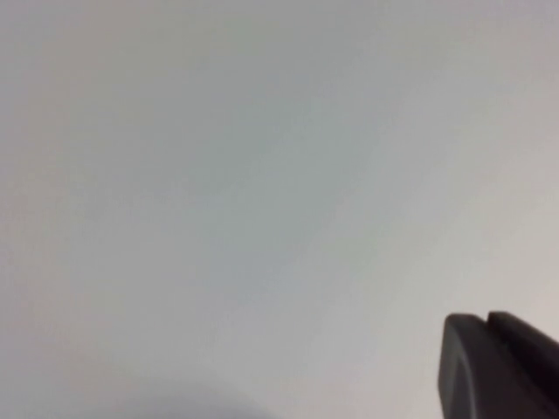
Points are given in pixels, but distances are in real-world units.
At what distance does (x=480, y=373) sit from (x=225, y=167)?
44.1 cm

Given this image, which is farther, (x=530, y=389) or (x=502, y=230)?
(x=502, y=230)

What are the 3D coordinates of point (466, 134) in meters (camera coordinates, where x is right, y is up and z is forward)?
(0.190, 0.082, 0.529)

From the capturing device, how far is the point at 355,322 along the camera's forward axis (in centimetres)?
55.8

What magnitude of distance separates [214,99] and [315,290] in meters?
0.22

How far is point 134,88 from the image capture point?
0.49 m

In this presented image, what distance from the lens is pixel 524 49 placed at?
51.5cm

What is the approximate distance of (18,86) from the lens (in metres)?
0.48

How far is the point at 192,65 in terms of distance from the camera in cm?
49.3

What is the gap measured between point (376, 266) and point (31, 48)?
0.39m

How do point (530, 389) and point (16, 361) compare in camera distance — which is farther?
point (16, 361)

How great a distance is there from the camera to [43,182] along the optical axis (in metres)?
0.50

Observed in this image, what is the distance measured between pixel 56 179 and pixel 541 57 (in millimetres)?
482

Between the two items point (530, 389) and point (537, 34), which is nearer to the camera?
point (530, 389)

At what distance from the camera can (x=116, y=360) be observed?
0.54 metres

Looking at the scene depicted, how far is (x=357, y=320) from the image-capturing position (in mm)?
558

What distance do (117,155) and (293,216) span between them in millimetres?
180

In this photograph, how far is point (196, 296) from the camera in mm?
536

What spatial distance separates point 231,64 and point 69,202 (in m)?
0.20

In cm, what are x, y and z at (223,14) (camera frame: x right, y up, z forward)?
(-4.9, 18.6, 48.6)

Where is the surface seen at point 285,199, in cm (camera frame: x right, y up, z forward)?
(0.9, 1.7, 52.5)
